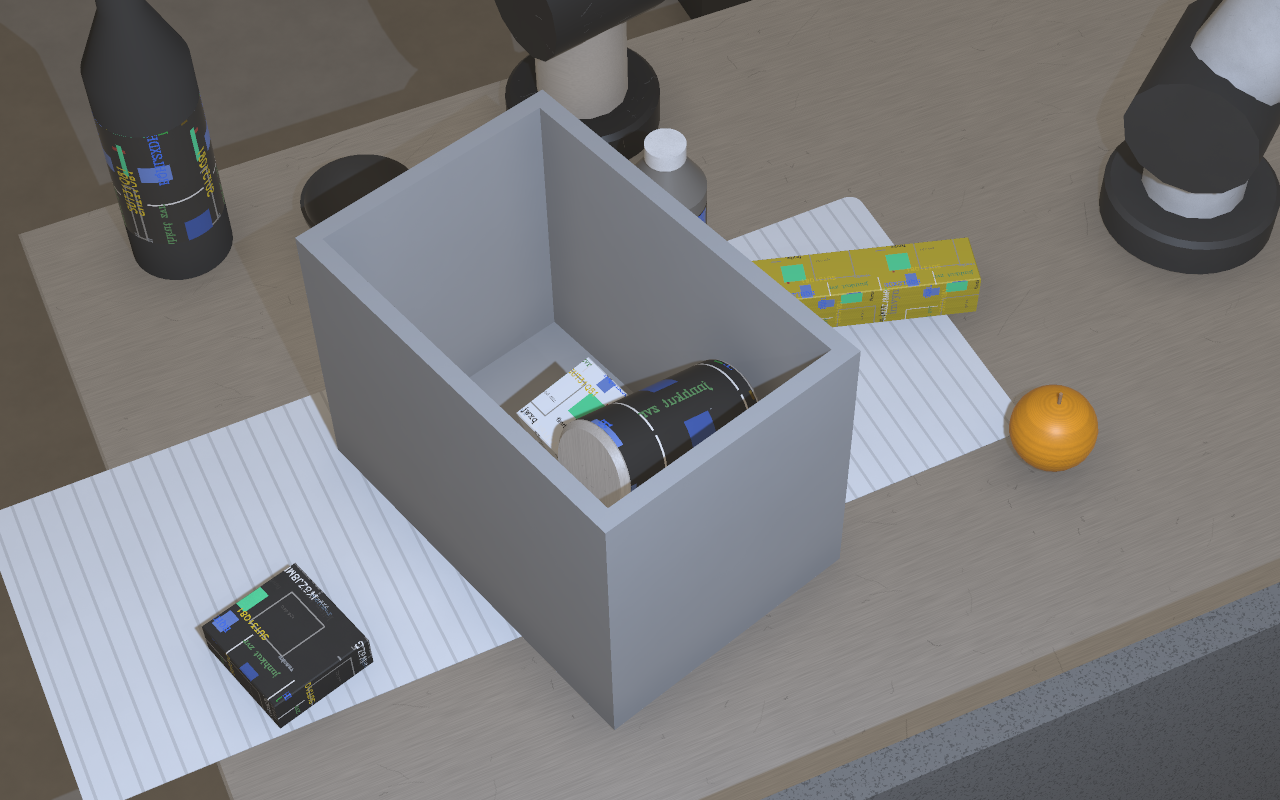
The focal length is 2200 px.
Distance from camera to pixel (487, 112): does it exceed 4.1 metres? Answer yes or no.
No
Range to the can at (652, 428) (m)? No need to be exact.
1.3 metres
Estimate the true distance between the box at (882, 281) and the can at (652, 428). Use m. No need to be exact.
0.3 metres
